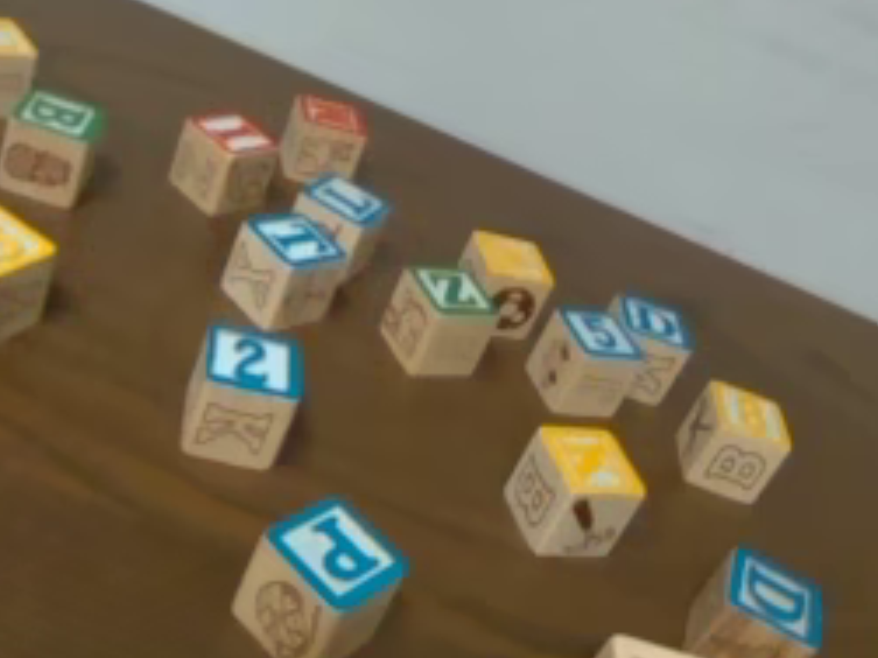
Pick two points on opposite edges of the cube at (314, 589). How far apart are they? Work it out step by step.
True size ≈ 4.1 cm
Opposite edges: (262, 642), (373, 531)
Apparent size = √((373 - 262)² + (642 - 531)²) = 157 px
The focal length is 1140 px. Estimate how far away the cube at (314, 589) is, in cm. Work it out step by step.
Depth = focal length × true size / apparent size = 1140 × 4.1 / 157 = 29.8 cm
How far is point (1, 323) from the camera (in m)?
0.354
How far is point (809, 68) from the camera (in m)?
0.578
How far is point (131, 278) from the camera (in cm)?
41.2
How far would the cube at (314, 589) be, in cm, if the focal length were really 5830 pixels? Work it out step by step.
Depth = focal length × true size / apparent size = 5830 × 4.1 / 157 = 152.2 cm
